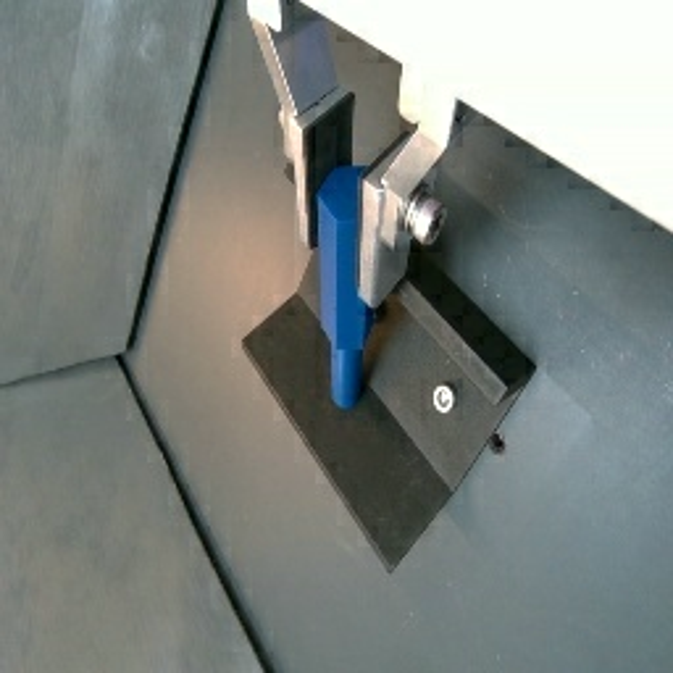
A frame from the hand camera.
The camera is 19.0 centimetres above the table.
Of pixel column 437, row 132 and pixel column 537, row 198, pixel column 537, row 198 is lower.
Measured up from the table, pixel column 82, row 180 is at 4.9 centimetres.
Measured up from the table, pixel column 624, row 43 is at 12.1 centimetres.
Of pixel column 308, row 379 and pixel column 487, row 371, pixel column 487, row 371 is higher.
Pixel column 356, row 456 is 2.7 centimetres above the table.
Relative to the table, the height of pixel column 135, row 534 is 3.5 centimetres.
